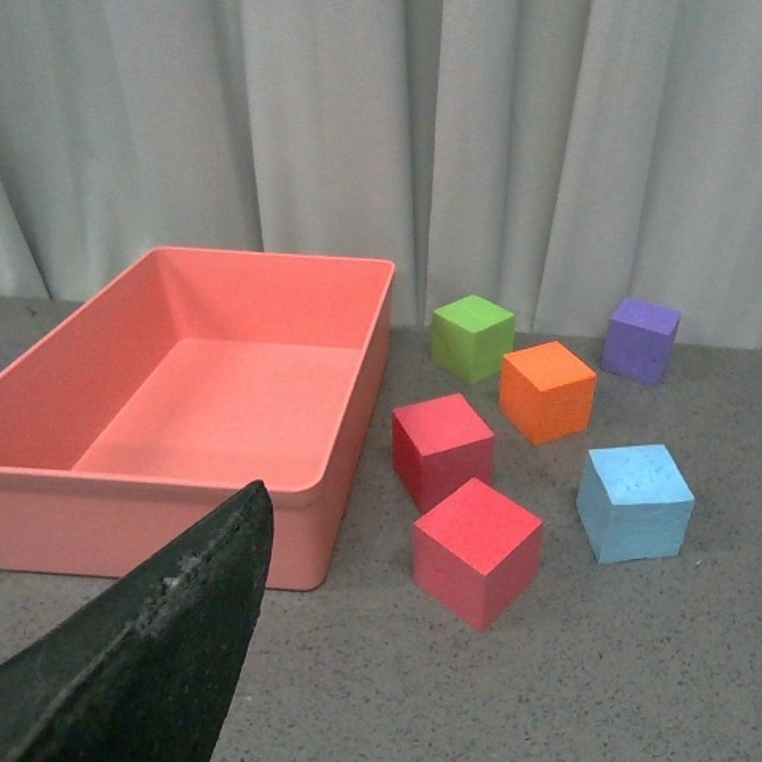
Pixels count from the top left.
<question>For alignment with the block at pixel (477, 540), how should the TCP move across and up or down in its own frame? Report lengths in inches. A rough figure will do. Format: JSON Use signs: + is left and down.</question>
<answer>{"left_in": 0, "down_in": 8}</answer>
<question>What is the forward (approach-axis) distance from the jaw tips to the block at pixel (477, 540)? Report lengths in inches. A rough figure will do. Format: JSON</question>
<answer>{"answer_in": 8}</answer>
